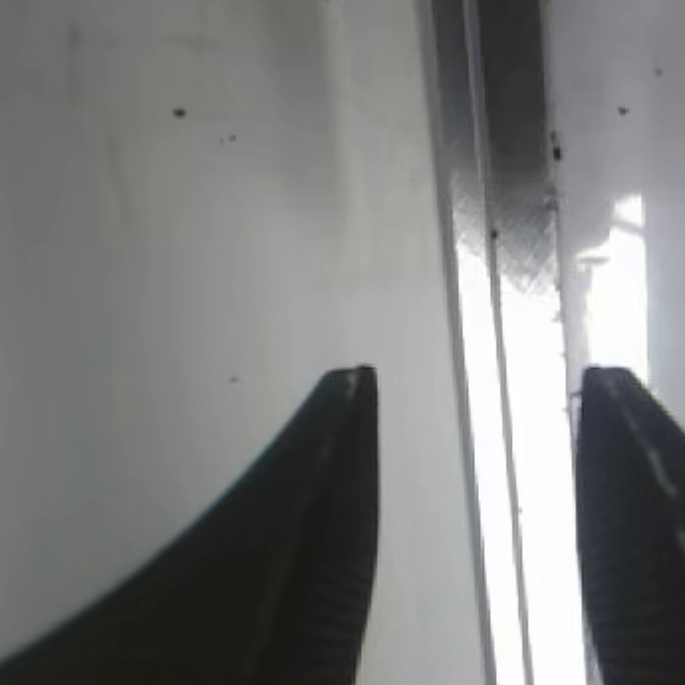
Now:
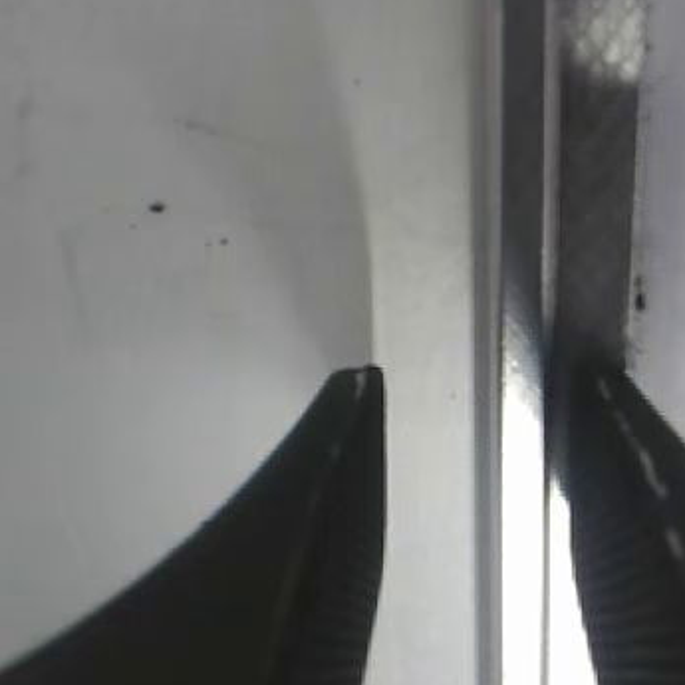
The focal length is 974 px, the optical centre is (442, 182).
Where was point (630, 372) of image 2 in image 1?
[564, 223]
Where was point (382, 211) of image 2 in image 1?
[354, 104]
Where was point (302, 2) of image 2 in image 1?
out of view
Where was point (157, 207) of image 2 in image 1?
[180, 112]
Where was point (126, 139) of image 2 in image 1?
[150, 59]
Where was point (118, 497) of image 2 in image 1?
[163, 359]
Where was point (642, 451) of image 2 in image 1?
on the gripper
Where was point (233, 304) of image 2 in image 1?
[243, 190]
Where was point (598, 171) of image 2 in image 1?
[520, 55]
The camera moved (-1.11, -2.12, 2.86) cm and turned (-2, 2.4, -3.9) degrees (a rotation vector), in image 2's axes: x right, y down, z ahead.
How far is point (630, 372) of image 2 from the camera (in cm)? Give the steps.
Match in image 1: (564, 223)
Lens distortion: small
With the camera's turn undone = (564, 223) rotated by (2, -2.4, 3.9) degrees = (521, 196)
Shift in y = 196 - 372 = -176 px
Pixels from centre = 196 - 182 = 14 px
Depth = (focal length * move down - pixels from centre * move ahead) / shift = (974 * (-2.12) - 14 * 2.86) / (-176) = (-2064.88 - 40.04) / (-176) = -2104.92 / (-176) = 12.0 cm
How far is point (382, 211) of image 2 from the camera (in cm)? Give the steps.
Match in image 1: (354, 104)
Lens distortion: small
With the camera's turn undone = (354, 104) rotated by (2, -2.4, 3.9) degrees = (319, 62)
Shift in y = 62 - 211 = -149 px
Pixels from centre = 62 - 182 = -120 px
Depth = (focal length * move down - pixels from centre * move ahead) / shift = (974 * (-2.12) - (-120) * 2.86) / (-149) = (-2064.88 - (-343.2)) / (-149) = -1721.68 / (-149) = 11.6 cm
